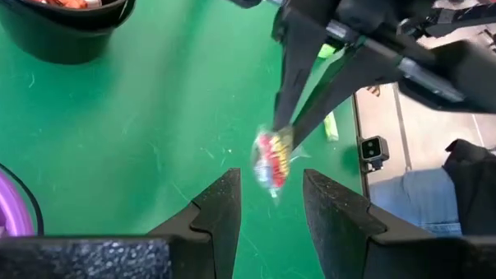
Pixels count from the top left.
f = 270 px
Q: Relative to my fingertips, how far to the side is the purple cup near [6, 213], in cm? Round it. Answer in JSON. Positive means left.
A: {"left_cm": 15}
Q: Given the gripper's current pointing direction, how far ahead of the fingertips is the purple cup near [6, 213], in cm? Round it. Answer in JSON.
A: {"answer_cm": 3}
